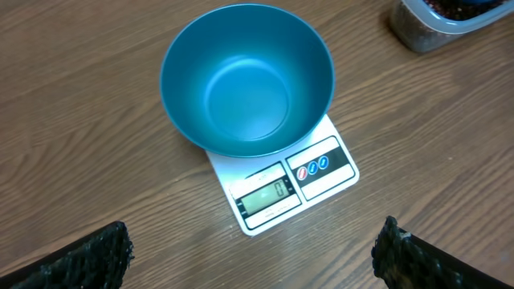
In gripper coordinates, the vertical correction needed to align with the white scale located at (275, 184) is 101 mm down.
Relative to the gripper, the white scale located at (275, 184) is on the right.
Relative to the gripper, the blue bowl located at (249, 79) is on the left.
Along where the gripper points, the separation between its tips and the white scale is 180 mm.
